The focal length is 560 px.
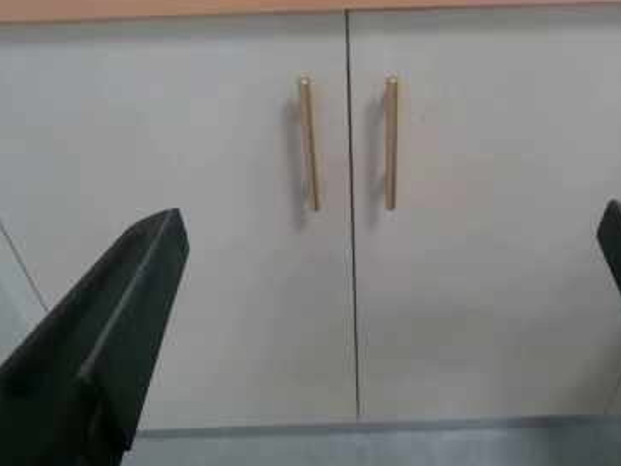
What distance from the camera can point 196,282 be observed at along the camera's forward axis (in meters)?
0.71

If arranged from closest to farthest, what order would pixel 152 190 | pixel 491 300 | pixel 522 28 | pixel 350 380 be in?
pixel 522 28 → pixel 152 190 → pixel 491 300 → pixel 350 380

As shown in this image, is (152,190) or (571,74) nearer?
(571,74)

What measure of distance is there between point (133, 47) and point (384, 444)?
78.2 centimetres

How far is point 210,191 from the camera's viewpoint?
624mm

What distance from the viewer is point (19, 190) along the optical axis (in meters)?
0.63

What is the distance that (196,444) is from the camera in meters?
1.02

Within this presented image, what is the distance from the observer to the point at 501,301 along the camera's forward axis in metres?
0.72

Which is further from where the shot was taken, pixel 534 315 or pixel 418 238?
pixel 534 315

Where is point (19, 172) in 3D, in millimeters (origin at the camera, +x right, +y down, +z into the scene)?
(-308, -63, 618)

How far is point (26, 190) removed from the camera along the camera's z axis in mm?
632

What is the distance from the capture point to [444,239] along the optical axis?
0.66 m

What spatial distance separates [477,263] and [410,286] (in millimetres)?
89

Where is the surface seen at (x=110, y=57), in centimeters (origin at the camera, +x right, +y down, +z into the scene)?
(-18.2, -16.1, 53.1)

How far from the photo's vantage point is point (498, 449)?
37.74 inches

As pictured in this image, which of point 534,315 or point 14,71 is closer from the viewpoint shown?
point 14,71

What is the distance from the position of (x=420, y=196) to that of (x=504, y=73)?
16.1cm

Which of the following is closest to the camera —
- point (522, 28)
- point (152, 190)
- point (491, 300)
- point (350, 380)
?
point (522, 28)

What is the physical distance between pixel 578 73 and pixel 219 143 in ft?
1.18

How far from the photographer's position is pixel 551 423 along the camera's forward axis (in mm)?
983

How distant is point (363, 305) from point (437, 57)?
34.2 cm

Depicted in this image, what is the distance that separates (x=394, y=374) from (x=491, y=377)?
14.9 cm

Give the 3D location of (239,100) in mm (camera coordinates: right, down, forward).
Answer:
(-67, -128, 553)
